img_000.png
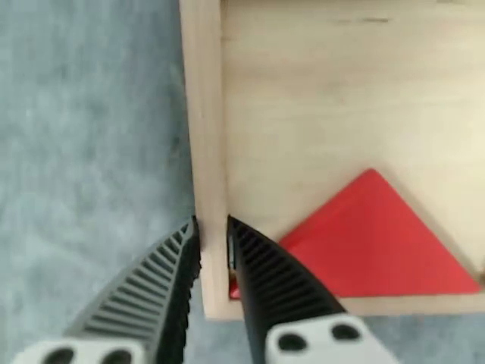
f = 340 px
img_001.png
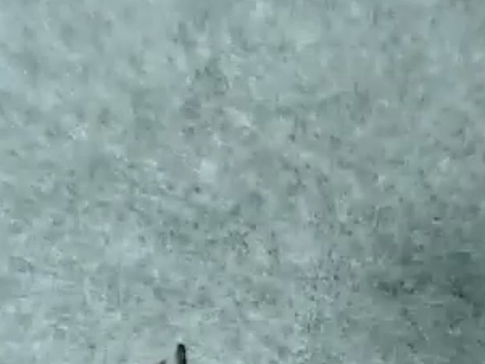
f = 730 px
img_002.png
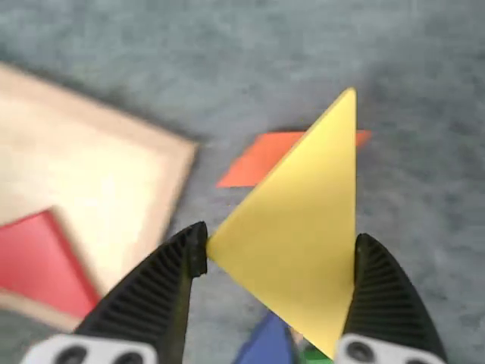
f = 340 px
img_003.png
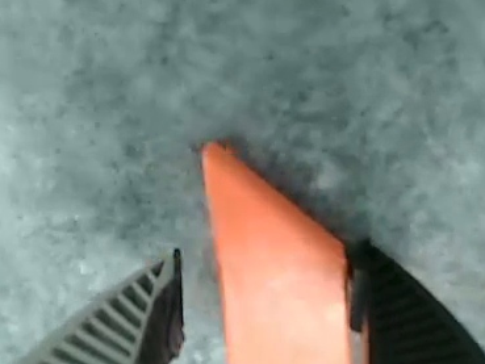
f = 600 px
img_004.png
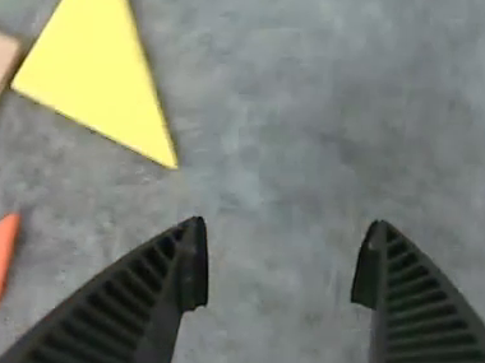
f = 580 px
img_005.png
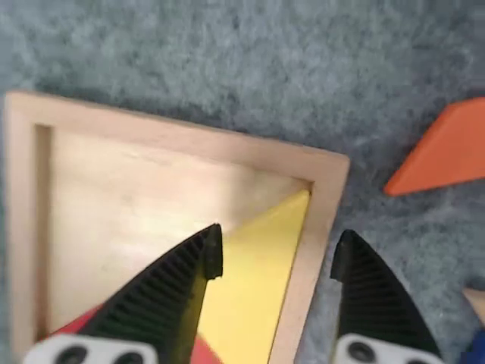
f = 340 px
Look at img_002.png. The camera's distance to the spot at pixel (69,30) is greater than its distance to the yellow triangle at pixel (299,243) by 2 inches.
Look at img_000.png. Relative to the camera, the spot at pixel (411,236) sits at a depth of 6 inches.
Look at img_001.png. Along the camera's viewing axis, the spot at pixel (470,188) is 7 inches out.
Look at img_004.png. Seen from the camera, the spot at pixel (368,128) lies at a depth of 10 inches.
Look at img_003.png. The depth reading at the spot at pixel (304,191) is 4 inches.
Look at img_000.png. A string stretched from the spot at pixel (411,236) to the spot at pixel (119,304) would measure 5 inches.
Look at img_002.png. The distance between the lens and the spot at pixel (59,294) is 7 inches.
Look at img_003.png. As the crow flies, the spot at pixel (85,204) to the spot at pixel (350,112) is 2 inches.
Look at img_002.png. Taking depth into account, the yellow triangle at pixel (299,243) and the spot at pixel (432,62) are 5 inches apart.
